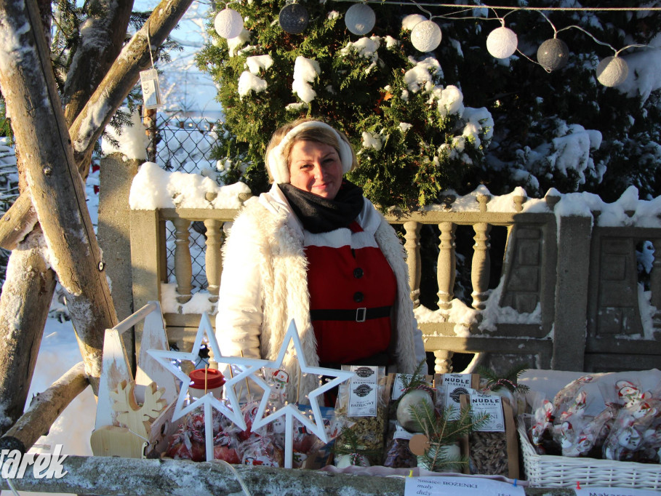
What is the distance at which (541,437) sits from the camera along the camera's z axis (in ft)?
4.57

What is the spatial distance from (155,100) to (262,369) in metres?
1.38

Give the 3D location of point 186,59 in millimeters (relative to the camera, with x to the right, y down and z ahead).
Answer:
(-4936, -6466, 17898)

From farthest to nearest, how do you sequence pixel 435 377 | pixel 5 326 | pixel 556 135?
pixel 556 135 > pixel 5 326 > pixel 435 377

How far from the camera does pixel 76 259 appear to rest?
2.13m

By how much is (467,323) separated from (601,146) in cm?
200

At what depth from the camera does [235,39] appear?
3.59 m

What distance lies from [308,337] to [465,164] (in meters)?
1.88

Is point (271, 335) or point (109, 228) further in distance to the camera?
point (109, 228)

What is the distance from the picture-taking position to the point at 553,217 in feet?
10.8

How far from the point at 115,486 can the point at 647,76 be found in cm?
450

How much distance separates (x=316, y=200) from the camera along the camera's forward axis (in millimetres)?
2111

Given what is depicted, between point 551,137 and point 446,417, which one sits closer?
point 446,417

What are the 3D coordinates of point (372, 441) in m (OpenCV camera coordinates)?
(0.12, 0.54, 1.46)

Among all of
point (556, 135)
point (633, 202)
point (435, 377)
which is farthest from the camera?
point (556, 135)

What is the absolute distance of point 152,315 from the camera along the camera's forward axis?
194 centimetres

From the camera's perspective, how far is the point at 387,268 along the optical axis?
7.35 ft

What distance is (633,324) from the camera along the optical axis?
11.0 ft

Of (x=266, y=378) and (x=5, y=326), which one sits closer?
(x=266, y=378)

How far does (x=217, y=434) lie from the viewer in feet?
4.84

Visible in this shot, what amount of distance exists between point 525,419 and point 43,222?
189 centimetres

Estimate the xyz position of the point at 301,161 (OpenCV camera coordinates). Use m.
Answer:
(-0.12, -0.36, 2.18)

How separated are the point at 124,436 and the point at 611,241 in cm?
303
